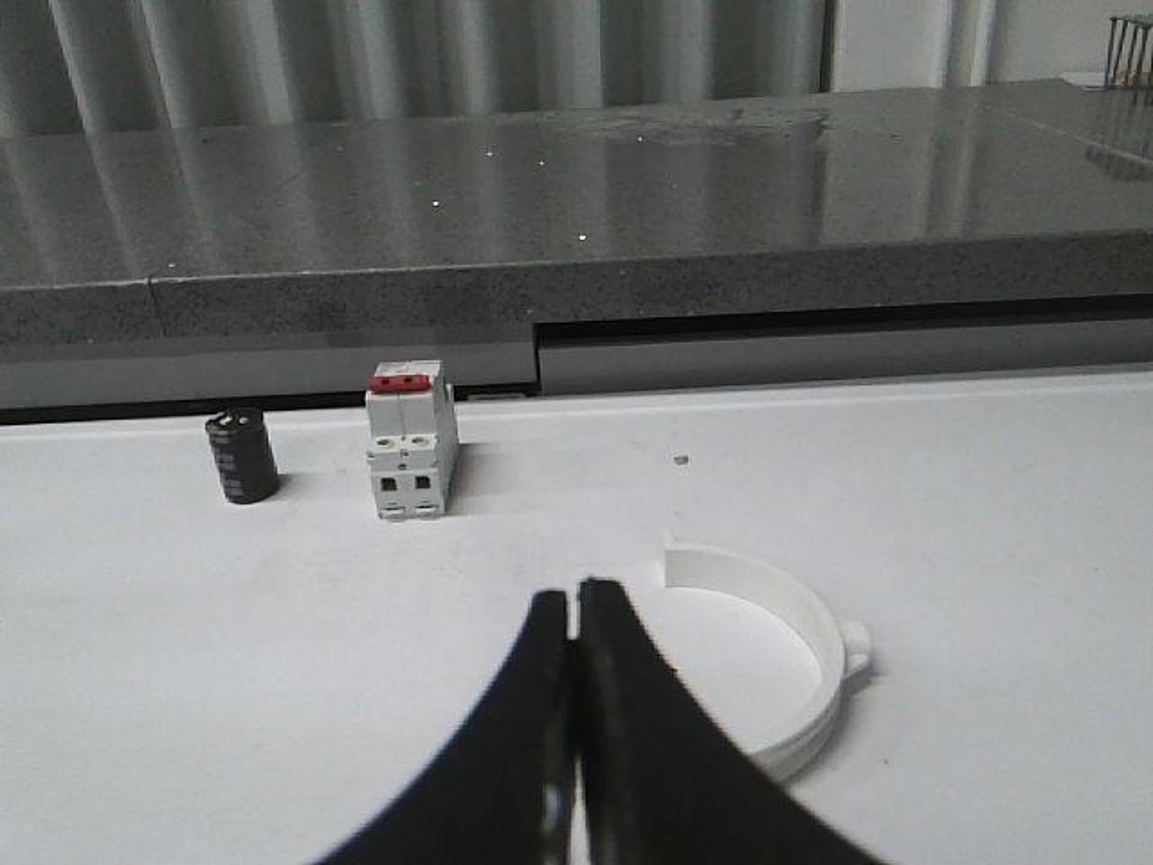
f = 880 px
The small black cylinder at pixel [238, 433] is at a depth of 47.4 cm.
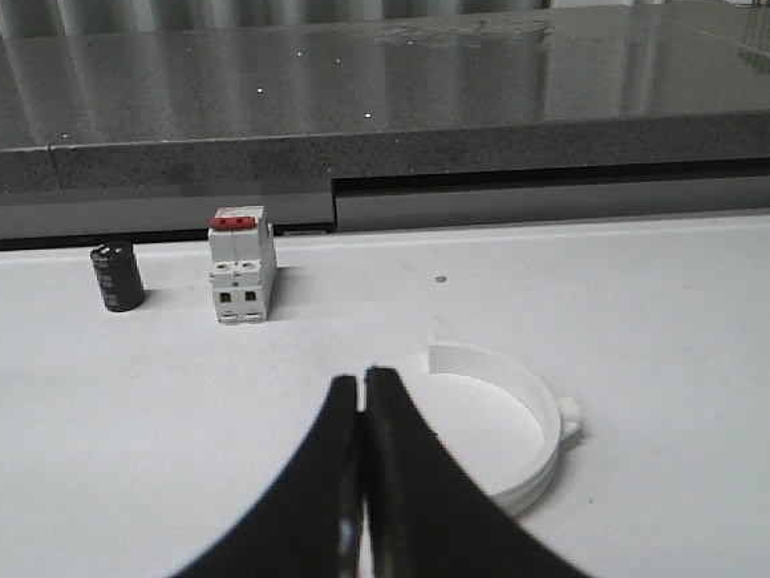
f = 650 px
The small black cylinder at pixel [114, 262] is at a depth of 47.5 cm.
